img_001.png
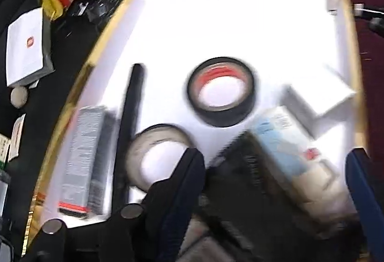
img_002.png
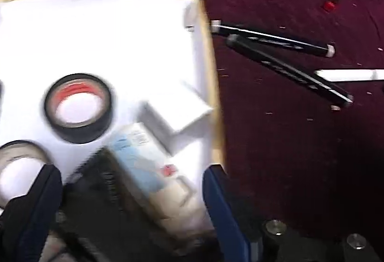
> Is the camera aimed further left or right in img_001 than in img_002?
left
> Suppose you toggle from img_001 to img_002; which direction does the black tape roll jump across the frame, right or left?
left
